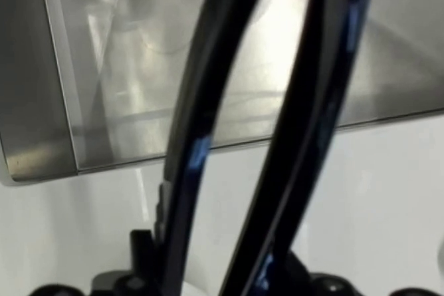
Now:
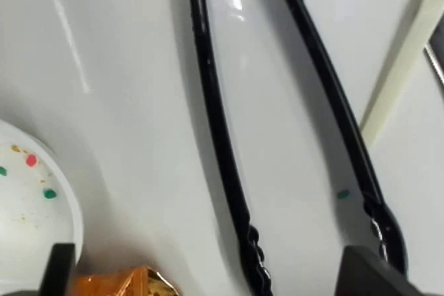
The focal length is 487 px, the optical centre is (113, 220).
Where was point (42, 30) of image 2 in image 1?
[239, 211]
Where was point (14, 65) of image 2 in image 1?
[200, 236]
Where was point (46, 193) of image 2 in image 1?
out of view
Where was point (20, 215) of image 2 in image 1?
out of view
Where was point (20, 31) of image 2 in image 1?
[215, 208]
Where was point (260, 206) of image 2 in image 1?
out of view
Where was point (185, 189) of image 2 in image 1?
out of view
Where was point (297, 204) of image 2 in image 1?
out of view
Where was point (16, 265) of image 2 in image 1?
out of view
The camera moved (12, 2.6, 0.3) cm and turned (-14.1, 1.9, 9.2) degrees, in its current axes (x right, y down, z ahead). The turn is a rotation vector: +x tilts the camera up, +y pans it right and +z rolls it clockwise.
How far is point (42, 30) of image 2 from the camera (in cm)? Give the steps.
Match in image 1: (239, 211)
Lens distortion: small
With the camera's turn undone = (239, 211) rotated by (14.1, -1.9, -9.2) degrees = (214, 69)
Parallax in x = 214 - 42 = 172 px
Pixels from centre = 214 - 113 = 101 px
Depth = (focal length * move right - pixels from centre * move ahead) / parallax = (487 * 12 - 101 * 0.3) / 172 = (5844 - 30.3) / 172 = 5813.7 / 172 = 33.8 cm
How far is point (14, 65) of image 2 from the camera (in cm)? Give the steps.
Match in image 1: (200, 236)
Lens distortion: small
With the camera's turn undone = (200, 236) rotated by (14.1, -1.9, -9.2) degrees = (177, 102)
Parallax in x = 177 - 14 = 163 px
Pixels from centre = 177 - 113 = 64 px
Depth = (focal length * move right - pixels from centre * move ahead) / parallax = (487 * 12 - 64 * 0.3) / 163 = (5844 - 19.2) / 163 = 5824.8 / 163 = 35.7 cm
